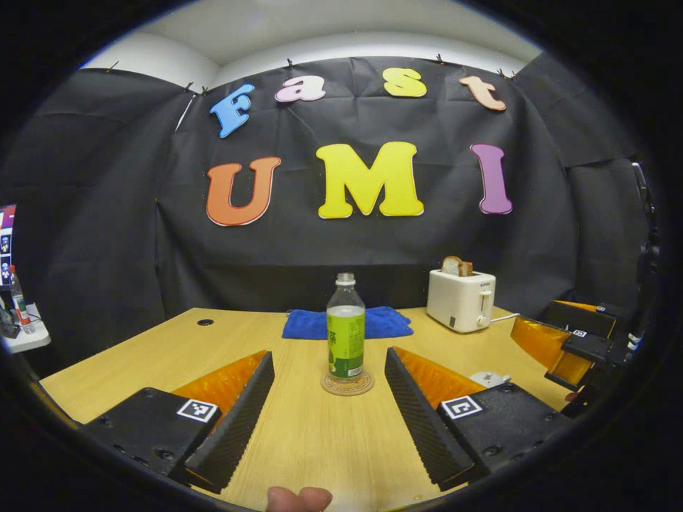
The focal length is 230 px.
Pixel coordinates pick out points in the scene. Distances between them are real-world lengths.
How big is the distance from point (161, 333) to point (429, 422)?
0.624 metres

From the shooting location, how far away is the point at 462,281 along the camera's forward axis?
1.549ft

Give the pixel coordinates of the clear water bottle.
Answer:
(346, 341)

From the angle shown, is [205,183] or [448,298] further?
[205,183]

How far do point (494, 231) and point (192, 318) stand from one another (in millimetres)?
1051

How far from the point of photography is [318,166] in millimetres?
691

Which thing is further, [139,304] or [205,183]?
[205,183]

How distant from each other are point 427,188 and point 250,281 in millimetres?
668

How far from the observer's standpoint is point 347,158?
678 millimetres

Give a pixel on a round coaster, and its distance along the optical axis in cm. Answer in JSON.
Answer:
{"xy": [347, 385], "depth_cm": 30.4}

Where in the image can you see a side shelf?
(35, 336)

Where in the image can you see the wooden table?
(312,441)

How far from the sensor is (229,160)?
715mm

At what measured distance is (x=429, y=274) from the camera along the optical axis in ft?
2.079

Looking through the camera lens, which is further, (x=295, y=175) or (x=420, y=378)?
(x=295, y=175)

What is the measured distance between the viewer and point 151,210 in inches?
24.79

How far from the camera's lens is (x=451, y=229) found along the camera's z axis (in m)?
0.662

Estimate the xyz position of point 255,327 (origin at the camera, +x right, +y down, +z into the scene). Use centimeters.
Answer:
(-22.8, 21.7, 54.7)

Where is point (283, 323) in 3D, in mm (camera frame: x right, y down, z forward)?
(-161, 214, 595)

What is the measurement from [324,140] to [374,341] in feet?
2.359

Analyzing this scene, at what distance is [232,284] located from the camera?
2.252 feet
